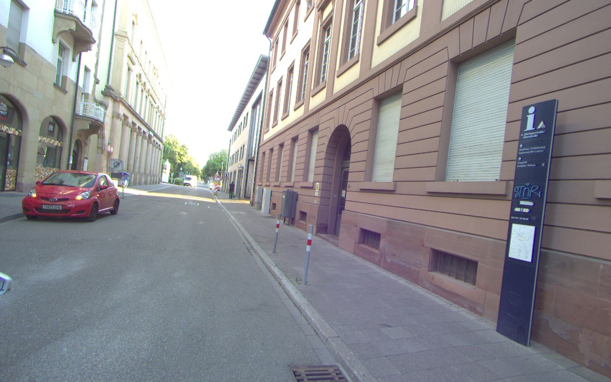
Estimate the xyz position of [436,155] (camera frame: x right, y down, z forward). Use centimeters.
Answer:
(241, -79, 585)

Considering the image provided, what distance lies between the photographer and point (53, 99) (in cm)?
1526

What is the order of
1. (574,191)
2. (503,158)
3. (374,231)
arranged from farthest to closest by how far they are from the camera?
(374,231), (503,158), (574,191)

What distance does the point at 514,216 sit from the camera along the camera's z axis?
398 centimetres

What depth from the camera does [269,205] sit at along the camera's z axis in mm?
18947

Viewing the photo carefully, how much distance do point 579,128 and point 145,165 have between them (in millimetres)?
47075

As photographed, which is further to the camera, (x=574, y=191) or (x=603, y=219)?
(x=574, y=191)

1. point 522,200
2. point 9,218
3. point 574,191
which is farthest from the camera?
point 9,218

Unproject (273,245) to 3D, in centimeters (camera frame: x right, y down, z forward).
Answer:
(-94, 124, 874)

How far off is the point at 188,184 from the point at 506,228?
70712 mm

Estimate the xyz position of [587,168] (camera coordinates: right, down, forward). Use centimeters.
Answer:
(316, -34, 353)

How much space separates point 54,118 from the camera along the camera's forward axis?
16034 millimetres

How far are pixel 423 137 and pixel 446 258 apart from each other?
229 cm

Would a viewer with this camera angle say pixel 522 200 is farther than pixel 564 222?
Yes

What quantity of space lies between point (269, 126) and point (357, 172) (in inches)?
633

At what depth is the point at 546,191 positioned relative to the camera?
3646 millimetres

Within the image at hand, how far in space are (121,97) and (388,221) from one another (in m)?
27.4

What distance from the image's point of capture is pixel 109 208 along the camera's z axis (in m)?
10.6

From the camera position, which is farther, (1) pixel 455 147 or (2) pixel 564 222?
(1) pixel 455 147

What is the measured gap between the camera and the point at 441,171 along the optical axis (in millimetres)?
5814

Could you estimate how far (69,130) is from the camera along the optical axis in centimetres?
1742

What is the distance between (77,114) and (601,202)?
22460 millimetres

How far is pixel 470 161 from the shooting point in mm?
5379
